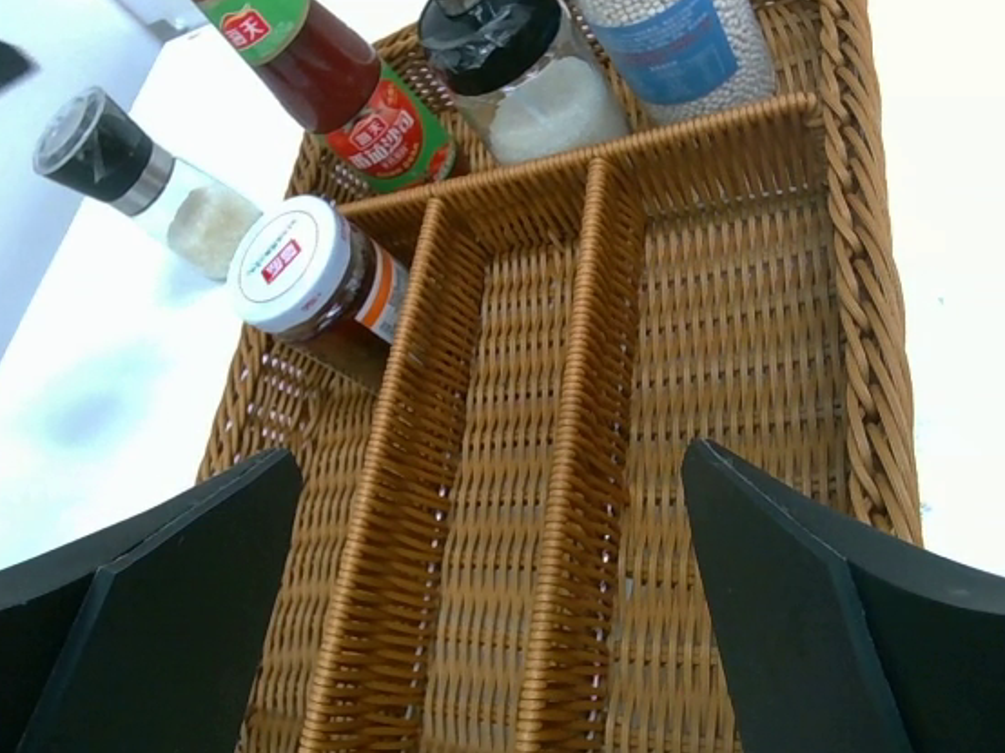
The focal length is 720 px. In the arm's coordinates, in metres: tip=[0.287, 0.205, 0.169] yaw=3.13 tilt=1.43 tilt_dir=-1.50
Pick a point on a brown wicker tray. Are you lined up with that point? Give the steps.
Brown wicker tray: pixel (492, 628)
Going straight down, the gripper lands at: (692, 594)
Gap right in the picture ≈ -0.083 m
Gap up in the picture ≈ -0.003 m
Picture right, in the arm's axes = (cos(yaw), sin(yaw)) = (cos(3.13), sin(3.13)) = (-1.000, 0.012)
Picture up, in the arm's axes = (-sin(yaw), cos(yaw)) = (-0.012, -1.000)
Move = gap right × picture right + gap up × picture up = -0.083 × (-1.000, 0.012) + (-0.003) × (-0.012, -1.000) = (0.083, 0.002) m
Target = tip + move = (0.287, 0.205) + (0.083, 0.002) = (0.370, 0.207) m
Length of the move = √(0.083² + 0.002²) = 0.083 m
Lined up (within 0.02 m)? 0.083 ≥ 0.02, so no
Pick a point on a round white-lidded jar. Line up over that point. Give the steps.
Round white-lidded jar: pixel (314, 283)
Going straight down, the gripper lands at: (692, 594)
Gap right in the picture ≈ -0.108 m
Gap up in the picture ≈ 0.116 m
Picture right, in the arm's axes = (cos(yaw), sin(yaw)) = (cos(3.13), sin(3.13)) = (-1.000, 0.012)
Picture up, in the arm's axes = (-sin(yaw), cos(yaw)) = (-0.012, -1.000)
Move = gap right × picture right + gap up × picture up = -0.108 × (-1.000, 0.012) + 0.116 × (-0.012, -1.000) = (0.107, -0.117) m
Target = tip + move = (0.287, 0.205) + (0.107, -0.117) = (0.394, 0.088) m
Length of the move = √(0.107² + (-0.117)²) = 0.159 m
Lined up before moving (within 0.02 m)? 0.159 ≥ 0.02, so no
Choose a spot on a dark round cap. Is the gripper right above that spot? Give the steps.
Dark round cap: pixel (93, 147)
Going straight down, the gripper lands at: (692, 594)
Gap right in the picture ≈ -0.274 m
Gap up in the picture ≈ 0.257 m
Picture right, in the arm's axes = (cos(yaw), sin(yaw)) = (cos(3.13), sin(3.13)) = (-1.000, 0.012)
Picture up, in the arm's axes = (-sin(yaw), cos(yaw)) = (-0.012, -1.000)
Move = gap right × picture right + gap up × picture up = -0.274 × (-1.000, 0.012) + 0.257 × (-0.012, -1.000) = (0.271, -0.260) m
Target = tip + move = (0.287, 0.205) + (0.271, -0.260) = (0.558, -0.055) m
Length of the move = √(0.271² + (-0.260)²) = 0.376 m
Lined up (within 0.02 m)? 0.376 ≥ 0.02, so no
